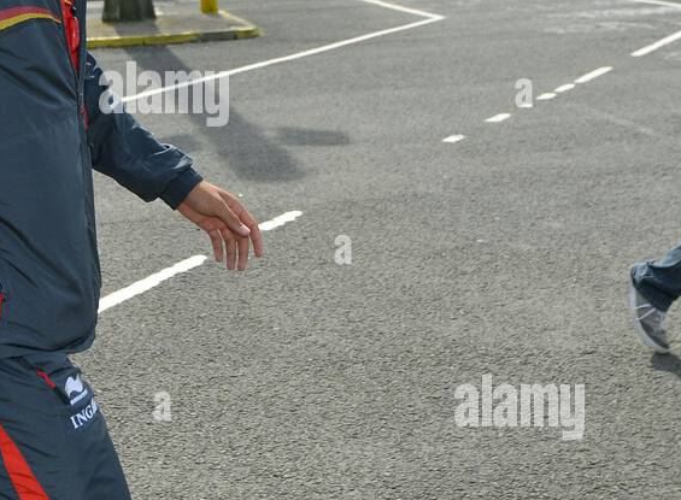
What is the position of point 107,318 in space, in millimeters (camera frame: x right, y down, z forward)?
(-963, 288, 5961)

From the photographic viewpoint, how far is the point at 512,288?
21.0ft

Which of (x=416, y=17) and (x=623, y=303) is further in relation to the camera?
(x=416, y=17)

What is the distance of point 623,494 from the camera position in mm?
4279

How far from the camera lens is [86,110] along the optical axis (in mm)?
2740

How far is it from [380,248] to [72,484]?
481cm

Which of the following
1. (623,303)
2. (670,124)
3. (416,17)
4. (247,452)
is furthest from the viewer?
(416,17)

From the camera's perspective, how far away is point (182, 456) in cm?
452

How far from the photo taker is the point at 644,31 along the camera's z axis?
1569 centimetres

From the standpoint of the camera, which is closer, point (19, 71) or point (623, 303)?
point (19, 71)

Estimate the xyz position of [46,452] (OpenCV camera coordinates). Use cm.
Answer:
(-47, 33, 231)

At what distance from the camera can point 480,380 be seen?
17.1 feet

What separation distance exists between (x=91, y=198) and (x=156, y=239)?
4.83m

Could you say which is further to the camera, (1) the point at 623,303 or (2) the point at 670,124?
(2) the point at 670,124

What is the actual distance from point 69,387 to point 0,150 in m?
0.42

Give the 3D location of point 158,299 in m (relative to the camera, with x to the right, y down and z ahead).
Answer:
(-0.79, 0.22, 6.25)

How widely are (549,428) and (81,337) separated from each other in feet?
8.61

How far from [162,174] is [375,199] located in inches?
208

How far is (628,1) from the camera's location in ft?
63.0

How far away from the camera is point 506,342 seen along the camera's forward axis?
5635 millimetres

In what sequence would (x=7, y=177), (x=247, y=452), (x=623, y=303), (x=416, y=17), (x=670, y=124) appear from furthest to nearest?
(x=416, y=17) → (x=670, y=124) → (x=623, y=303) → (x=247, y=452) → (x=7, y=177)

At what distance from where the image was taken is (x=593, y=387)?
5196mm

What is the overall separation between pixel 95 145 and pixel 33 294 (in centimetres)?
59
